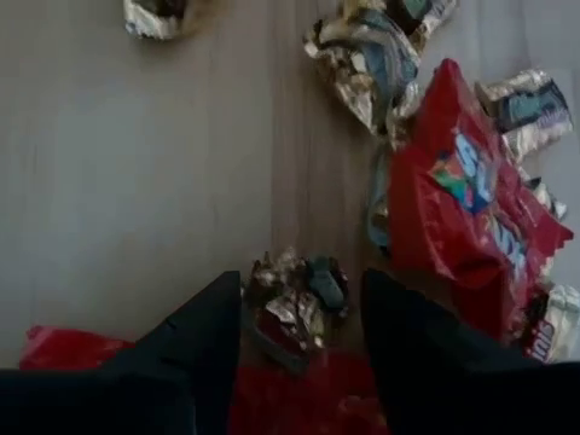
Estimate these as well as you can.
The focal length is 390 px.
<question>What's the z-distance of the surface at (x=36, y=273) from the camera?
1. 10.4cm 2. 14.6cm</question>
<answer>1. 10.4cm</answer>
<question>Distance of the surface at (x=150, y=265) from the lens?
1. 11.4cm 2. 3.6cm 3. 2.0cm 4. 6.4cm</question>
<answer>1. 11.4cm</answer>
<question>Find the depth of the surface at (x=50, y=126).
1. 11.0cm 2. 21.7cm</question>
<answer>1. 11.0cm</answer>
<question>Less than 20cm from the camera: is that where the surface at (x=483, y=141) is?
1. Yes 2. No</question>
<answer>1. Yes</answer>
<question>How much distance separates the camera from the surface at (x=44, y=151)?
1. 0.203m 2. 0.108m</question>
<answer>2. 0.108m</answer>
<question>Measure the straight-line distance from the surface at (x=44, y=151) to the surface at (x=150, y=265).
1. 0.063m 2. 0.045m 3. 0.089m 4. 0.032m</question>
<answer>2. 0.045m</answer>
